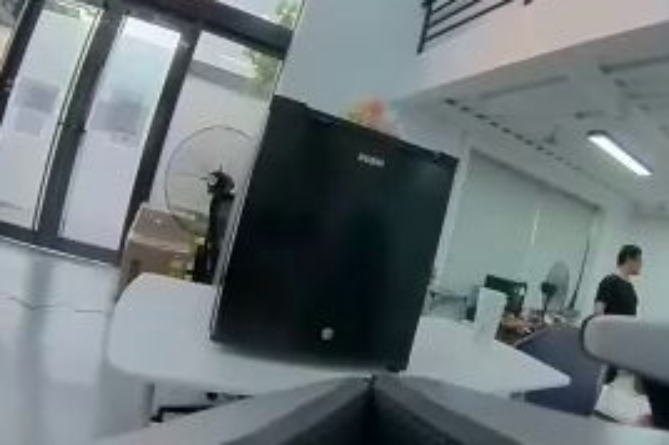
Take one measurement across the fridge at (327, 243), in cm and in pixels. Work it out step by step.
True size ~ 42.2 cm
Endpoints: (235, 217), (429, 272)
Size in the image = sqrt((429 - 235)**2 + (272 - 217)**2) = 202 px
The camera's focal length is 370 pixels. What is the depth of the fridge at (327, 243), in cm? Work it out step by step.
Distance from the camera = focal length * true size / size in the image = 370 * 42.2 / 202 = 77.3 cm
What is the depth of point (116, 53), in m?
3.117
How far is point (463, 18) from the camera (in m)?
3.605
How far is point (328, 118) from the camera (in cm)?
71.9
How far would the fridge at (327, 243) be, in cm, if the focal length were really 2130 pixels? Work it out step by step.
Distance from the camera = focal length * true size / size in the image = 2130 * 42.2 / 202 = 445.0 cm
